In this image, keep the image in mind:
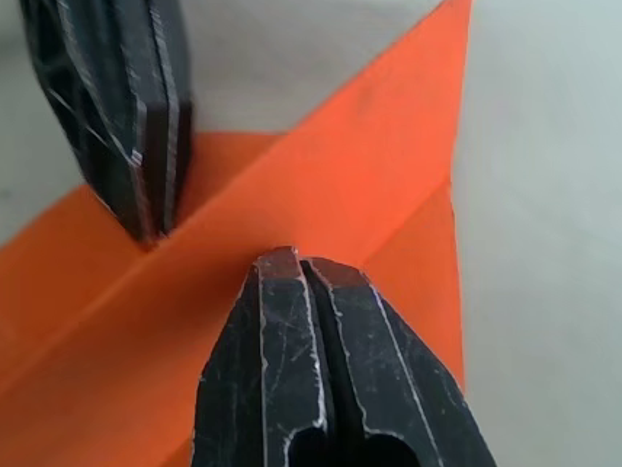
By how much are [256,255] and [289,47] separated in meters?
0.075

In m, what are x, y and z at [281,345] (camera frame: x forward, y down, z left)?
(0.068, 0.013, 0.004)

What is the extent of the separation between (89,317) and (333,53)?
10.6cm

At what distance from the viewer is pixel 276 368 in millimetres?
65

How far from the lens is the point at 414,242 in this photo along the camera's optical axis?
139 mm

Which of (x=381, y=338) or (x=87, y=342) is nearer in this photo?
(x=381, y=338)

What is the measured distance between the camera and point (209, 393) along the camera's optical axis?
6.5 centimetres

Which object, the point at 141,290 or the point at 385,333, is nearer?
the point at 385,333

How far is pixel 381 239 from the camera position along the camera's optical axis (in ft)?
0.433

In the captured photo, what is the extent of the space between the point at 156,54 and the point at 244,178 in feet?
0.098

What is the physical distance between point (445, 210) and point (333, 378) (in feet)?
0.303

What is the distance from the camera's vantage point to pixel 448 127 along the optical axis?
0.157m

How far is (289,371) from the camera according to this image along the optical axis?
0.065m

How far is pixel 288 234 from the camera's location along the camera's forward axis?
11.3 centimetres

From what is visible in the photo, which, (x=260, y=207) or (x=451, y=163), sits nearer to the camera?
(x=260, y=207)

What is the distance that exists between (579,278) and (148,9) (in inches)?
5.08

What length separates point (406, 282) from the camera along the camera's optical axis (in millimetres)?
132

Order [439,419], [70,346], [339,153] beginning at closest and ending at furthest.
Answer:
[439,419]
[70,346]
[339,153]

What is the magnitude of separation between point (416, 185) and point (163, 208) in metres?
0.065

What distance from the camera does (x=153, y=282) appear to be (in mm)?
101

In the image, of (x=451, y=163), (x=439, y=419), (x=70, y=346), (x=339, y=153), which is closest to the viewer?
(x=439, y=419)

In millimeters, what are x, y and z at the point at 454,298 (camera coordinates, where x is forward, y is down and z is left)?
(139, 15, -34)

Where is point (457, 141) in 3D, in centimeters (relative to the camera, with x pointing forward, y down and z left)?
(16.4, -2.6, -4.1)
